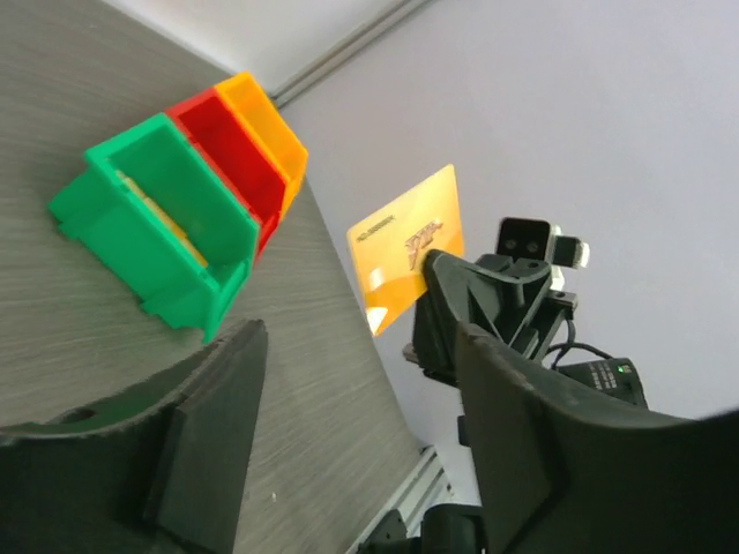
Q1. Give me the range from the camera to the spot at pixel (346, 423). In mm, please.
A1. about 608 millimetres

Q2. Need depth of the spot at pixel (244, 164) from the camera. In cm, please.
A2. about 55.7 centimetres

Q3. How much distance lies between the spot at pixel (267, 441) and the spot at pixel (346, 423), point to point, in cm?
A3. about 16.3 centimetres

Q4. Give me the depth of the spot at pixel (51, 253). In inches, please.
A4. about 13.8 inches

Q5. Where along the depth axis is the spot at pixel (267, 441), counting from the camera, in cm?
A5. about 46.5 centimetres

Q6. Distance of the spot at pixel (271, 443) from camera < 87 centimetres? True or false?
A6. true

